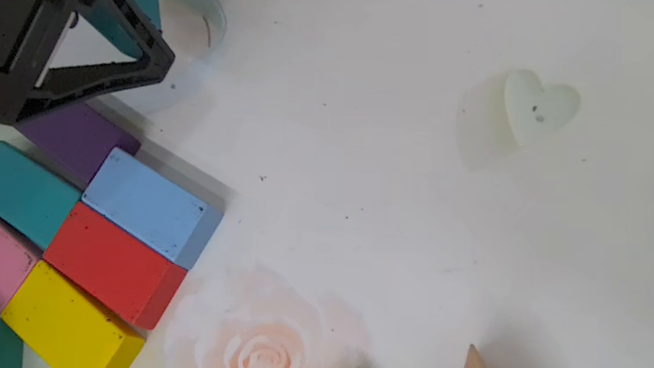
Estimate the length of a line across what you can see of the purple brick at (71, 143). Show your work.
Real span ≈ 3.1 cm
Opposite edges: (53, 162), (100, 114)
Span in pixels = sqrt((100 - 53)^2 + (162 - 114)^2) = 67 px
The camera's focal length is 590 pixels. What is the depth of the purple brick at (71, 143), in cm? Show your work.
Distance = focal length * real span / span in pixels = 590 * 3.1 / 67 = 27.3 cm
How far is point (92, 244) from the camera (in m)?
0.27
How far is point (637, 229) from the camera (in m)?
0.23
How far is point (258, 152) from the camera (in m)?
0.28
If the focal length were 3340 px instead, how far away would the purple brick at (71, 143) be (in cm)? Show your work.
Distance = focal length * real span / span in pixels = 3340 * 3.1 / 67 = 154.5 cm
